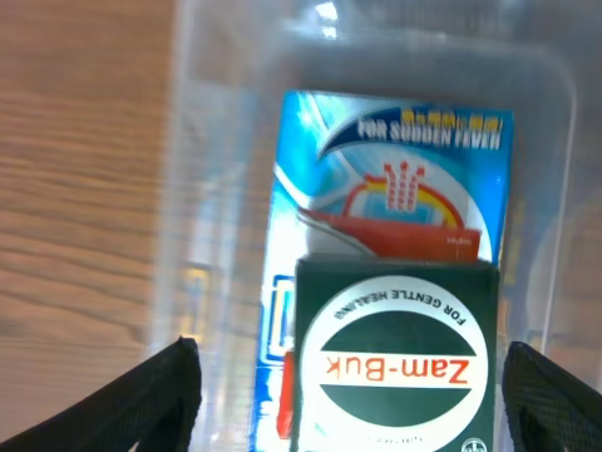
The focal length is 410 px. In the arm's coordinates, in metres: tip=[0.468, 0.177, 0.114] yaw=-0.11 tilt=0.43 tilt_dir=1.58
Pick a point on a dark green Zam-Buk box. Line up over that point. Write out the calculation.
Dark green Zam-Buk box: at (398, 315)
Spot straight below the gripper: (356, 339)
Error right in the image ≈ 0.013 m
Error up in the image ≈ 0.008 m
Image right, in the arm's axes = (cos(yaw), sin(yaw)) = (cos(-0.11), sin(-0.11)) = (0.994, -0.110)
Image up, in the arm's axes = (-sin(yaw), cos(yaw)) = (0.110, 0.994)
Move = error right × image right + error up × image up = 0.013 × (0.994, -0.110) + 0.008 × (0.110, 0.994) = (0.014, 0.007) m
Goal = tip + move = (0.468, 0.177) + (0.014, 0.007) = (0.482, 0.184) m
Length of the move = √(0.014² + 0.007²) = 0.016 m
Lined up already (within 0.02 m)? 0.016 < 0.02, so yes
